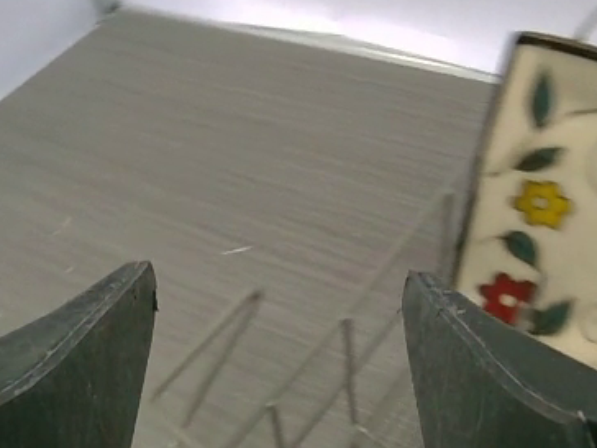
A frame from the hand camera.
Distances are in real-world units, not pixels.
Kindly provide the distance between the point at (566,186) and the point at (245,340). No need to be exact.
278 millimetres.
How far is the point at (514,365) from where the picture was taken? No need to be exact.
90 millimetres.
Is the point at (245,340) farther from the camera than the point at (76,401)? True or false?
True.
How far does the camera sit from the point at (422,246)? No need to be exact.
572 millimetres.
